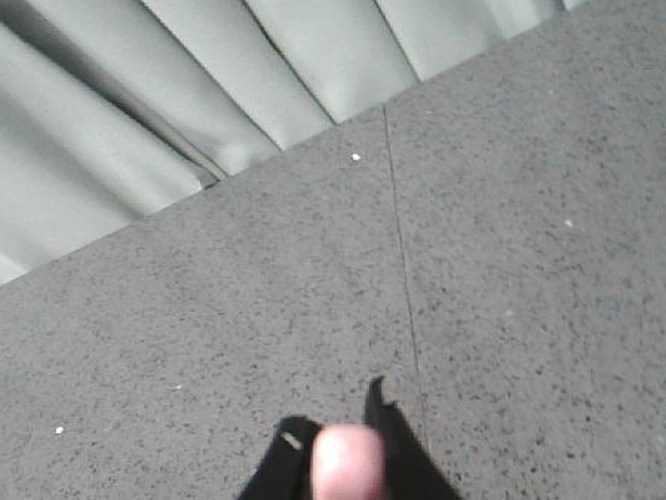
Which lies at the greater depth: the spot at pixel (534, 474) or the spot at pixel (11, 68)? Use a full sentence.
Of the spot at pixel (534, 474) and the spot at pixel (11, 68), the one farther from the camera is the spot at pixel (11, 68).
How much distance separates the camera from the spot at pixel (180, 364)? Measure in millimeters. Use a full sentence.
In camera coordinates, the spot at pixel (180, 364) has a depth of 456 mm.
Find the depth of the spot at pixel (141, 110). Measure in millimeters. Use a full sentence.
As far as I can tell, the spot at pixel (141, 110) is 532 mm from the camera.
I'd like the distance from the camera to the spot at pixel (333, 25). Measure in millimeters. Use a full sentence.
In camera coordinates, the spot at pixel (333, 25) has a depth of 495 mm.
